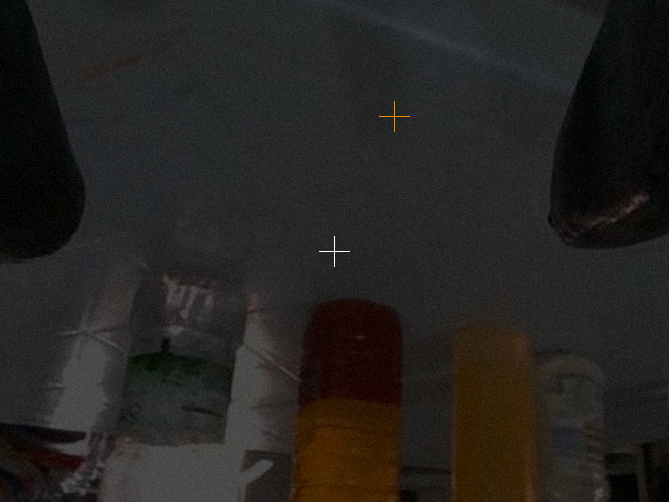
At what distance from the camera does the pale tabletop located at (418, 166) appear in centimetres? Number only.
29.6
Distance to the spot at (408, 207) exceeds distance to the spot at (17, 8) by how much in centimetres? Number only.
23.9
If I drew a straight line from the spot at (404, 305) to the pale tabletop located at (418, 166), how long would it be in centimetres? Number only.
16.7
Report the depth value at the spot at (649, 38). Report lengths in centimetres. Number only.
7.2
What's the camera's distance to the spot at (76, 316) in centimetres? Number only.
50.3
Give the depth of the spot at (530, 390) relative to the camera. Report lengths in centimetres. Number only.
46.7
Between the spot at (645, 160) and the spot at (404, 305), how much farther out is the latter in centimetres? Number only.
37.8
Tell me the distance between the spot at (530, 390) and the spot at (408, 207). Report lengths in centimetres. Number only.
19.4
